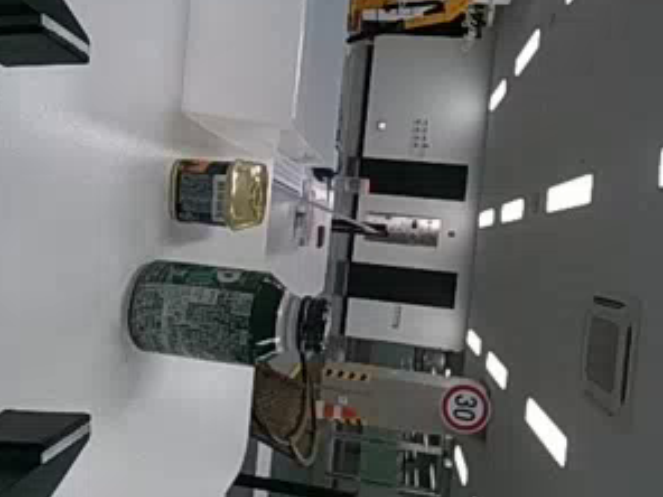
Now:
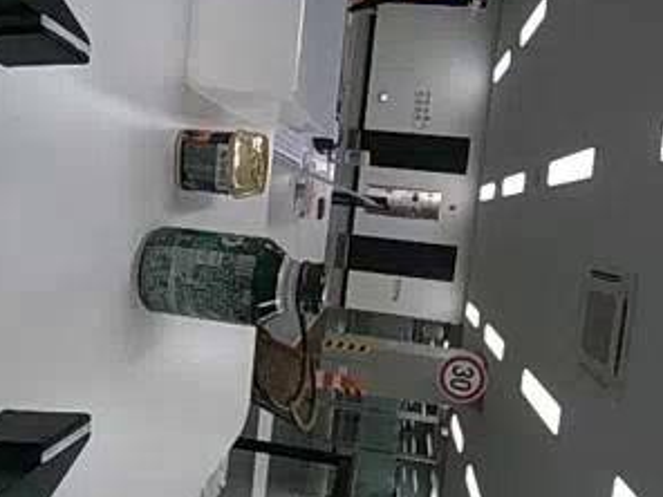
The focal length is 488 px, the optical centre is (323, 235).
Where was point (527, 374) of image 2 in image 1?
[531, 403]
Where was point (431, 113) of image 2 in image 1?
[428, 140]
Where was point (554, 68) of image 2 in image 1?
[549, 96]
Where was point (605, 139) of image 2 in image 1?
[603, 166]
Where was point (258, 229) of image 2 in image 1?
[256, 262]
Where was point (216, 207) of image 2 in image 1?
[212, 239]
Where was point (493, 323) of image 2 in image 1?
[495, 351]
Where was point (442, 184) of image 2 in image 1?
[441, 211]
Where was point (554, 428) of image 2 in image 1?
[561, 459]
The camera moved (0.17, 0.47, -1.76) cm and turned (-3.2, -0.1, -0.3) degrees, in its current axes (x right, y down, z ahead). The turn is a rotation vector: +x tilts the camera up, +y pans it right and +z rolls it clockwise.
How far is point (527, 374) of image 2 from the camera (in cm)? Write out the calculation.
In image 1: (531, 403)
Lens distortion: small
Without the rotation = (531, 403) rotated by (3.2, 0.1, 0.3) degrees = (528, 374)
Disparity in x = 528 - 527 = 1 px, too small to triangulate
Depth ≈ 527.6 cm
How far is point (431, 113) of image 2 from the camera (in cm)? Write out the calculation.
In image 1: (428, 140)
Lens distortion: small
Without the rotation = (428, 140) rotated by (3.2, 0.1, 0.3) degrees = (431, 112)
Disparity in y = 112 - 113 = -1 px, too small to triangulate
Depth ≈ 923.4 cm
